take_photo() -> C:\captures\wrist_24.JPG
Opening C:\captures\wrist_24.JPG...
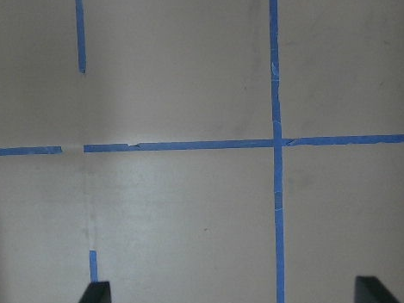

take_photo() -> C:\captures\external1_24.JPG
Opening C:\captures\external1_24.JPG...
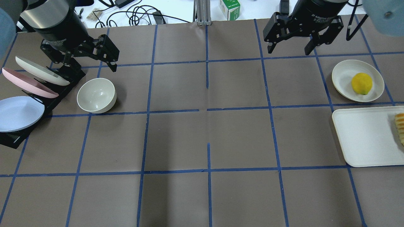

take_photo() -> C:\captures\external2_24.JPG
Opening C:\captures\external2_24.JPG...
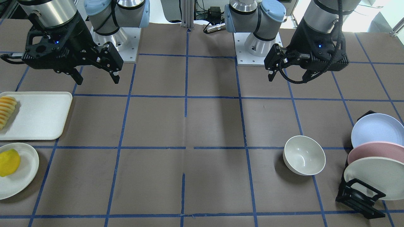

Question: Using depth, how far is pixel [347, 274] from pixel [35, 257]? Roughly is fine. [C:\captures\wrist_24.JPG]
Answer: 16 in

